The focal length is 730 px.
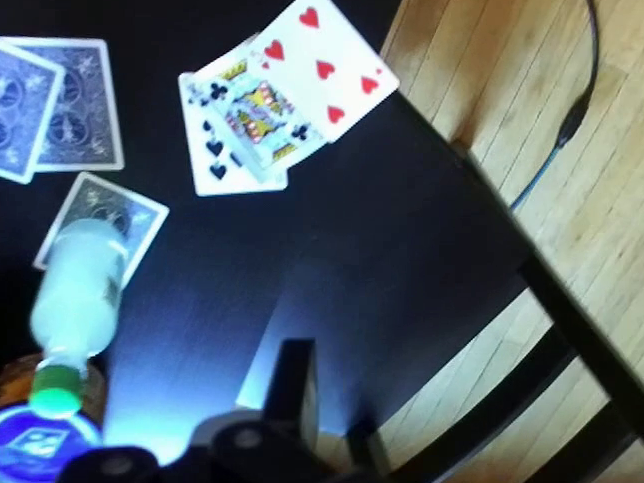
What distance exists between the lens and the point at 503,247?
0.963 meters

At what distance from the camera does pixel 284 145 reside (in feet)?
1.725

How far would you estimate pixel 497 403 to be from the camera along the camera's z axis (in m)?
0.943

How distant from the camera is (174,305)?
58.5 cm

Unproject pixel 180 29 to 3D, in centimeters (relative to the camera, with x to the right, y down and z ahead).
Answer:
(-8.8, -13.3, 47.7)

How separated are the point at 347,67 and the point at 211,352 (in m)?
0.261

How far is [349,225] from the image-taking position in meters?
0.901

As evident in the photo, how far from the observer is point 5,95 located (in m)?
0.486

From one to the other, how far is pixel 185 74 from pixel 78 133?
82 mm

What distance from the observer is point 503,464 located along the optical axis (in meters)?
1.943

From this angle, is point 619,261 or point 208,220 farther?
point 619,261

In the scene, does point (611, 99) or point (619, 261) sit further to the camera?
point (619, 261)

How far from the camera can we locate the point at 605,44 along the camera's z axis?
1.380 meters

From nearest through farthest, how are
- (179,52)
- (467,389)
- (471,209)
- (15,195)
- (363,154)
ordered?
1. (179,52)
2. (15,195)
3. (363,154)
4. (471,209)
5. (467,389)

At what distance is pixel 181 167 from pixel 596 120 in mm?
1157

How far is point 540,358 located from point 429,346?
0.171 metres

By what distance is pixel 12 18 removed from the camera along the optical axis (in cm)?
46.3

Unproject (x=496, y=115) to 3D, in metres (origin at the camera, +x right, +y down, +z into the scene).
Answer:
(0.343, -0.247, 1.430)

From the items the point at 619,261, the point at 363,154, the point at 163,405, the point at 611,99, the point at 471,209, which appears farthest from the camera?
the point at 619,261

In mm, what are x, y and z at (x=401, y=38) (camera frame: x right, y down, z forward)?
(145, -364, 1330)

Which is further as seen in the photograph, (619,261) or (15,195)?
(619,261)

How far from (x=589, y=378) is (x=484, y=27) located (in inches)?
38.08

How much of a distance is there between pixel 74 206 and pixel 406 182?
45.0cm
